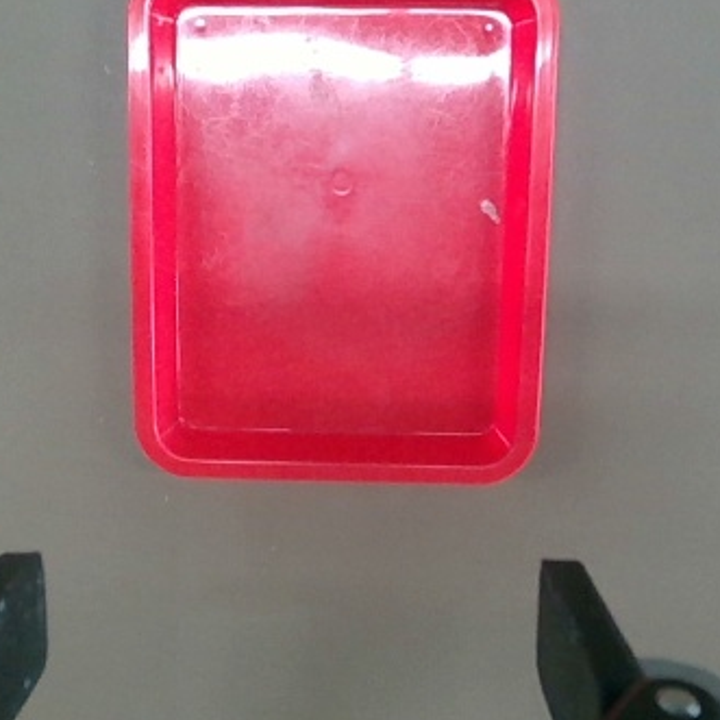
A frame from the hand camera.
Prompt: fingers -> the red tray near (342, 116): lateral, vertical, depth?
Options: 0 in to the right / 5 in up / 16 in forward | 0 in to the right / 5 in down / 16 in forward
Response: 0 in to the right / 5 in up / 16 in forward

